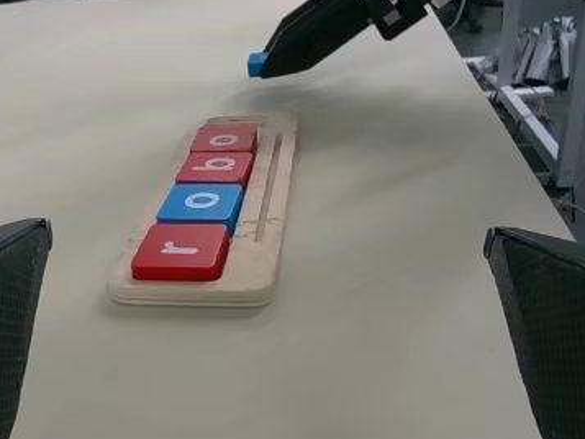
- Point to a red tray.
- can't see any red tray
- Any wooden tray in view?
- yes
